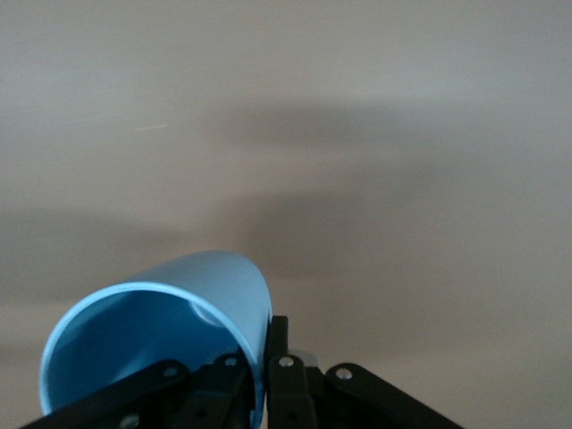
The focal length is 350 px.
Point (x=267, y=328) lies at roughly 150 mm from the camera.
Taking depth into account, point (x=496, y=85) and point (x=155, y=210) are 318 mm apart.
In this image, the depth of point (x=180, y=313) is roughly 194 mm.
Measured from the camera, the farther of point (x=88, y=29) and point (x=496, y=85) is point (x=496, y=85).
